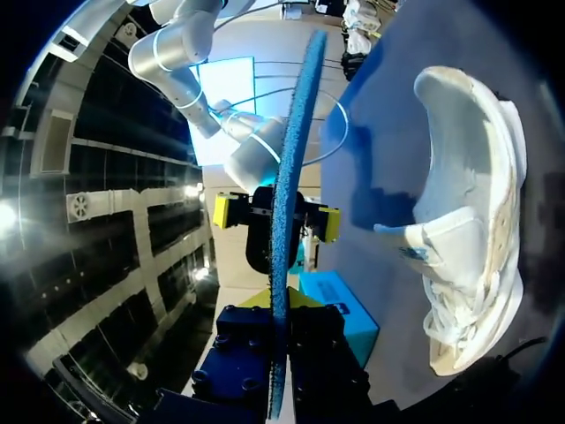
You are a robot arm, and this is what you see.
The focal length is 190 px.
How far does the camera sit from pixel (205, 306), in inches?
202.0 inches
Between pixel (285, 150) and pixel (145, 299), which is further from where the shot was taken?
pixel (145, 299)
Need depth of the insole at (284, 222) from the camera. Use inches.
2.7 inches
Pixel (373, 310) is how far from the camera, in inches?
13.8 inches
Which sits further from the lens, pixel (378, 326) or pixel (225, 274)?
pixel (225, 274)
I want to know how far pixel (325, 112) is from the camera. Use inches.
75.3 inches
Now find how far pixel (225, 274) is from the insole at (284, 222). Use inches.
113.6 inches
